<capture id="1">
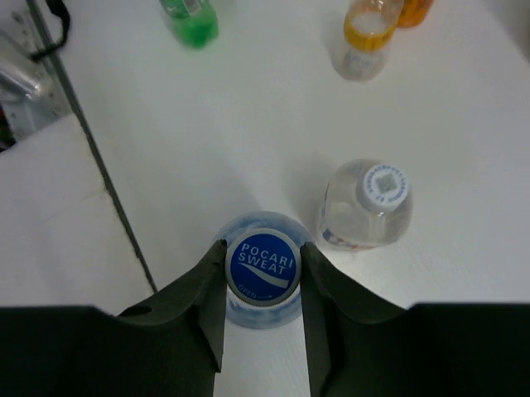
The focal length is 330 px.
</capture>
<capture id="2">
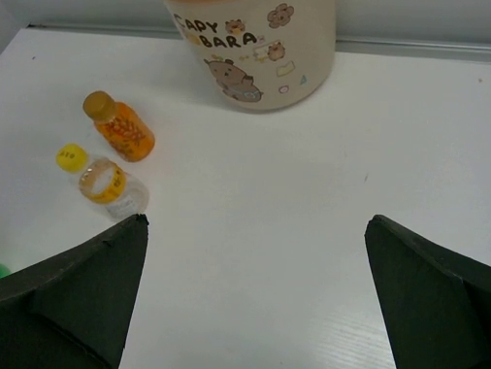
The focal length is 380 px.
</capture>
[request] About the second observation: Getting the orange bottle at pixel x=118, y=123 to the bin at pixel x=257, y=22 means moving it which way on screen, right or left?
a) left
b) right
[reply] b
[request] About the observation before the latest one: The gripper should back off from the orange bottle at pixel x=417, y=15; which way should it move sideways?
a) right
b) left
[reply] b
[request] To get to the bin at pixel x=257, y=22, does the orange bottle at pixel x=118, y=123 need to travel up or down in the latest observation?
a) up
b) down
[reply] a
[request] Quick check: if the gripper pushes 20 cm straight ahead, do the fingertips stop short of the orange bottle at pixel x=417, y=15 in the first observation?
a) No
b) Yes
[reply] b
